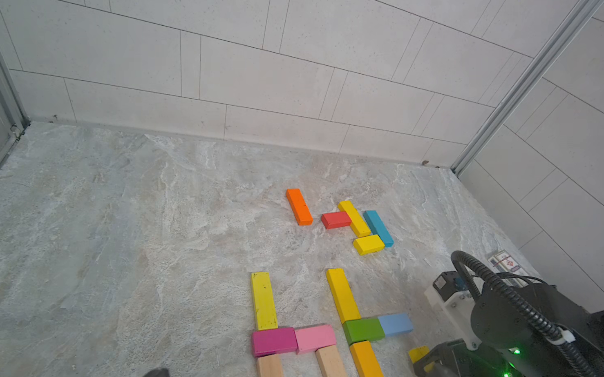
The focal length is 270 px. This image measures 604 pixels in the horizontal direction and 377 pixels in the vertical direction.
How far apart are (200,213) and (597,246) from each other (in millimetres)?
864

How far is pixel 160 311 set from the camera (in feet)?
1.124

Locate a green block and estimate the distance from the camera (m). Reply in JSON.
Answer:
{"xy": [363, 330], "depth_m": 0.397}

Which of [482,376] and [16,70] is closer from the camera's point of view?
[482,376]

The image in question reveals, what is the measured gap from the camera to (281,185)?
0.599 m

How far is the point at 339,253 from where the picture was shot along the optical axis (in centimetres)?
50.3

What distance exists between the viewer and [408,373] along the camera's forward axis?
0.373m

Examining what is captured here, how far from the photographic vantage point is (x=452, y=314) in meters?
0.334

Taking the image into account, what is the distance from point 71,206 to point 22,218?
0.056 meters

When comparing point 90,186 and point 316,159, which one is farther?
point 316,159

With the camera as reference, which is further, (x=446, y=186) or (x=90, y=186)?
(x=446, y=186)

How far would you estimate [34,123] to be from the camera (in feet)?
1.708

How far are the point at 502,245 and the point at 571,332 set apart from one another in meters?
0.564

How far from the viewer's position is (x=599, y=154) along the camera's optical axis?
2.090 ft

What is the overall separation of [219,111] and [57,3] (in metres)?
0.287

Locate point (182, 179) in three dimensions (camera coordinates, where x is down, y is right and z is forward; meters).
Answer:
(-0.013, -0.227, 0.525)

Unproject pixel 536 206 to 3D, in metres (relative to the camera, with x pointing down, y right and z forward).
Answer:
(0.048, 0.625, 0.733)

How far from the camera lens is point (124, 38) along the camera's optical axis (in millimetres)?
518
